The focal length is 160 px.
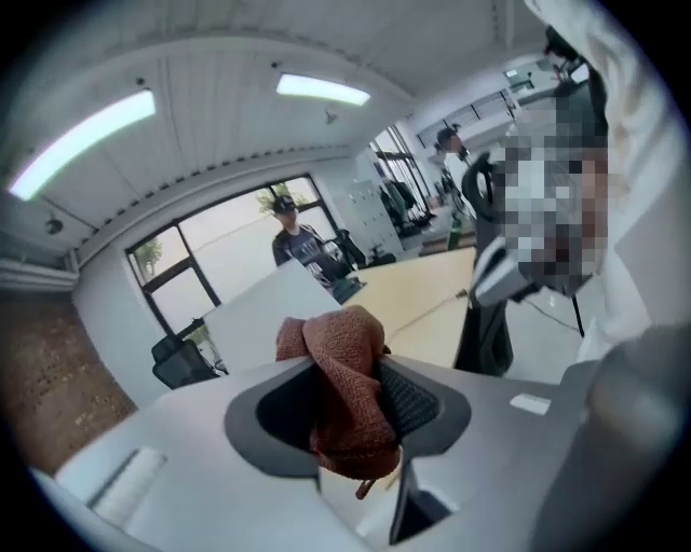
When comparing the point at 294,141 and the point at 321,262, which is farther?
the point at 294,141

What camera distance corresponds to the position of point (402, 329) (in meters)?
0.521

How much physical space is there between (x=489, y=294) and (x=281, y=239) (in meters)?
1.394

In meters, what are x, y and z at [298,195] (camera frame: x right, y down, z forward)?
(-0.954, -1.608, 3.062)

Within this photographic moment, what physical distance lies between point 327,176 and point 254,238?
2.000 metres

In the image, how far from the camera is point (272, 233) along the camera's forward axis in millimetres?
2717

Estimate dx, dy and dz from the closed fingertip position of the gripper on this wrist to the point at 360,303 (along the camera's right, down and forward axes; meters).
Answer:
(0.070, 0.103, 0.748)

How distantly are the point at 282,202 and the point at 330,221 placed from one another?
2.272 metres

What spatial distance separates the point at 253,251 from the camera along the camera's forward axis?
2507 mm

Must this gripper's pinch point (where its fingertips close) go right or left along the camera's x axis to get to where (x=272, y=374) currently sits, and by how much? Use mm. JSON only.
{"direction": "left", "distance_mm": 45}

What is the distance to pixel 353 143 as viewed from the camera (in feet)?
10.961

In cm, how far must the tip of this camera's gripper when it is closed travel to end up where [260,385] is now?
6.7

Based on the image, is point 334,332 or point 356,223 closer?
point 334,332

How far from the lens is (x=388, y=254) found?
8.038ft

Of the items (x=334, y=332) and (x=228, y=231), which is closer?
(x=334, y=332)

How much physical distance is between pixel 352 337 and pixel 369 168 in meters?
4.943

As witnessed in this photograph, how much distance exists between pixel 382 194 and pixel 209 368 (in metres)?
4.638

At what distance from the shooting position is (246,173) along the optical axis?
7.004 ft

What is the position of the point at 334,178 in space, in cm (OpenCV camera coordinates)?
(-24.6, -210.3, 325.4)

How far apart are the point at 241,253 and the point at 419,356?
9.217 feet

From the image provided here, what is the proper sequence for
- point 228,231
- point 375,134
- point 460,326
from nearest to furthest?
point 460,326 < point 228,231 < point 375,134

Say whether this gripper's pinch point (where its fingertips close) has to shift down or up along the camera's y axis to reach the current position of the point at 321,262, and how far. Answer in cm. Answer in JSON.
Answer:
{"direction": "up", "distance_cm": 15.3}

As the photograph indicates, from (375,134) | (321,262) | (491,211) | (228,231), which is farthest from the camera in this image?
(375,134)

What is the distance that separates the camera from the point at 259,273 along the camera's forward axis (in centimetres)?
254.3

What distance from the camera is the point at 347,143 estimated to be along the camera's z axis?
3.266 meters

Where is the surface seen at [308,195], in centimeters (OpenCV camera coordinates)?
(-78.5, -166.8, 320.1)

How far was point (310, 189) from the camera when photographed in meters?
3.245
